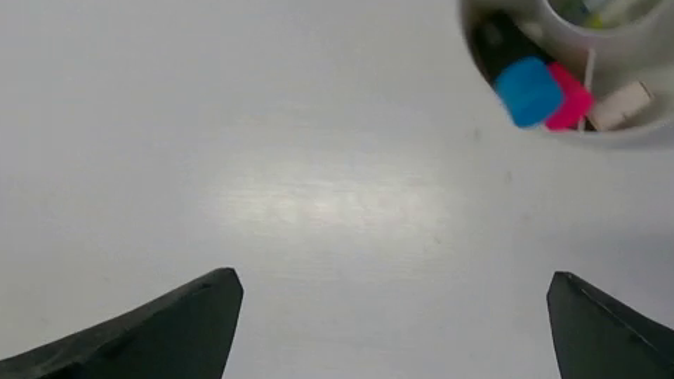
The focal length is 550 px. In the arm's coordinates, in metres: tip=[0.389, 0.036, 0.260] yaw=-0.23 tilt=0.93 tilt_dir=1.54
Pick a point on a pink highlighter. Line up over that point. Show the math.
Pink highlighter: at (576, 97)
Spot straight below the gripper: (496, 249)
Gap right in the image ≈ 0.051 m
Gap up in the image ≈ 0.079 m
Image right, in the arm's axes = (cos(yaw), sin(yaw)) = (cos(-0.23), sin(-0.23)) = (0.974, -0.228)
Image up, in the arm's axes = (-sin(yaw), cos(yaw)) = (0.228, 0.974)
Move = gap right * image right + gap up * image up = 0.051 * (0.974, -0.228) + 0.079 * (0.228, 0.974) = (0.068, 0.065) m
Target = tip + move = (0.389, 0.036) + (0.068, 0.065) = (0.457, 0.101) m
Distance to move = sqrt(0.068^2 + 0.065^2) = 0.094 m
Lined up before moving (within 0.02 m)? 0.094 >= 0.02, so no
